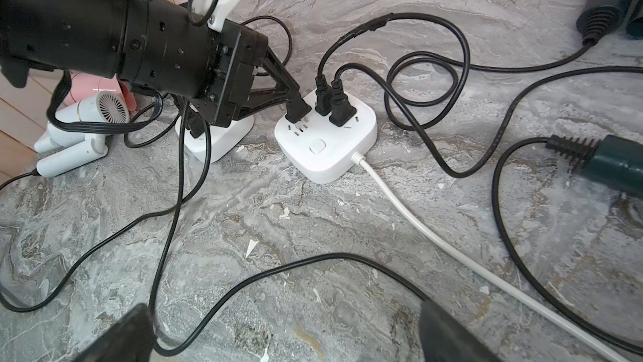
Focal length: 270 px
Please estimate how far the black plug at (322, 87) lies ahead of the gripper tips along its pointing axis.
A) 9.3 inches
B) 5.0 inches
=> A
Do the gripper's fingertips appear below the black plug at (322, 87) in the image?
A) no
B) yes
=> B
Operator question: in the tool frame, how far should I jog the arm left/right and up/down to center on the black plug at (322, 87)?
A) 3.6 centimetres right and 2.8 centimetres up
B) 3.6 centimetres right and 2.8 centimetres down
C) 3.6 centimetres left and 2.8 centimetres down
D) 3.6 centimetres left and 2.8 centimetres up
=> A
